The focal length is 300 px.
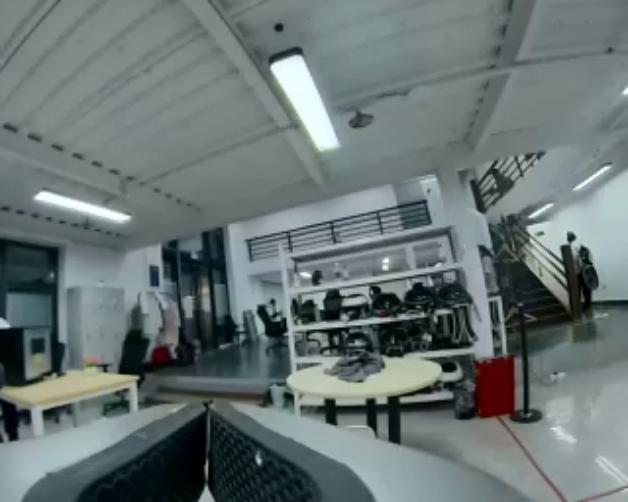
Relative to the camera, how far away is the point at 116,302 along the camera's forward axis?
3956 millimetres

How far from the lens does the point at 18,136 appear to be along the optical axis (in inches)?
61.08

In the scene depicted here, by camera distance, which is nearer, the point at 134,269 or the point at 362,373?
the point at 362,373

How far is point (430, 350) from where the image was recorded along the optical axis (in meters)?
3.093

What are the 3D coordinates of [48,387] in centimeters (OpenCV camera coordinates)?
(-194.6, 109.5, 151.1)

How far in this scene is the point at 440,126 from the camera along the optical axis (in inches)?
130.47

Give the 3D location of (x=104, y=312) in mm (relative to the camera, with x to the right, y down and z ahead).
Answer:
(-3100, 969, 3655)

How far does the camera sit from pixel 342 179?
4.039 metres

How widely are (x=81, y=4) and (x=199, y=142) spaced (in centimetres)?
166.3

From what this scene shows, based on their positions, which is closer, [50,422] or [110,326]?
[50,422]

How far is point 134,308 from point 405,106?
5.246m

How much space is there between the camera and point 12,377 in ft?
4.452

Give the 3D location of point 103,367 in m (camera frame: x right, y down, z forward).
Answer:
(-2.761, 1.652, 3.145)

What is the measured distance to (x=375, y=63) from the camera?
7.191ft

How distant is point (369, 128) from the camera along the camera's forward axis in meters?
3.128

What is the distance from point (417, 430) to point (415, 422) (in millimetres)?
192

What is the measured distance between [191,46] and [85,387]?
2593mm

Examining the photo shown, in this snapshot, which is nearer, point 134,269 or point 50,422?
point 50,422

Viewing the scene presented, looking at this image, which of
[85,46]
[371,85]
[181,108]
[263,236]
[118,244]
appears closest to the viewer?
[85,46]

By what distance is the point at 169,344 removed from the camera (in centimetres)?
529.2

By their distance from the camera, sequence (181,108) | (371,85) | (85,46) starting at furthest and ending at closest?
(371,85)
(181,108)
(85,46)

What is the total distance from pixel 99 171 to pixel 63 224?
2.099 metres

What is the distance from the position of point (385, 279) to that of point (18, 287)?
16.264 feet
